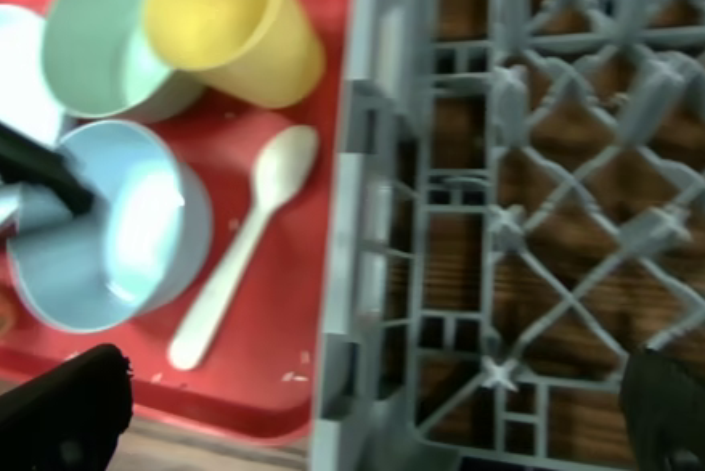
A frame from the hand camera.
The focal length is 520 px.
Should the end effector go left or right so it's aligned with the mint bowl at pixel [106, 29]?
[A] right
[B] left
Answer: B
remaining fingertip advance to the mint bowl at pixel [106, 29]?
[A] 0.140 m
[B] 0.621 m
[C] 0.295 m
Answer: C
